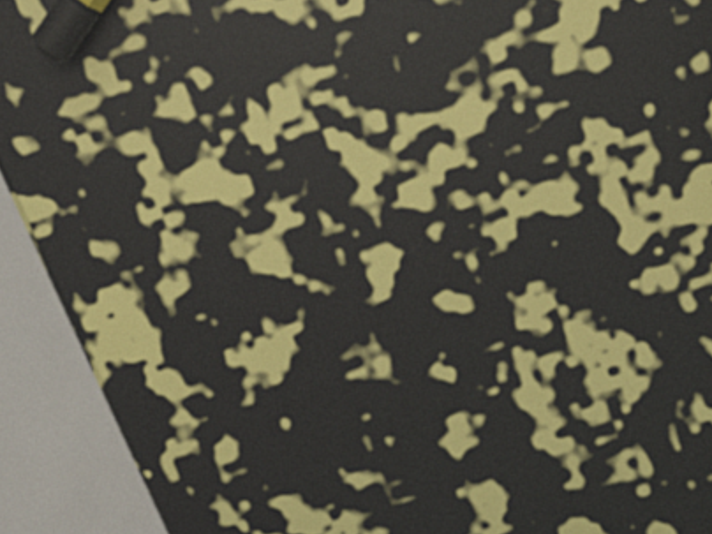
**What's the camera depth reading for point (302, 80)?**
Approximately 0.209 m.

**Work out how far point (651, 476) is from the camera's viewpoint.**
Roughly 0.229 m.

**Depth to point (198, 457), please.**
Roughly 0.228 m from the viewpoint.

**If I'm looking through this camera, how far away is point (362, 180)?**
0.214 m or so.

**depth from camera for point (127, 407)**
Point (127, 407) sits about 0.225 m away.

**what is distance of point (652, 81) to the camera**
0.209 m.

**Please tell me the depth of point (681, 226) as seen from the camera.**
Close to 0.216 m.

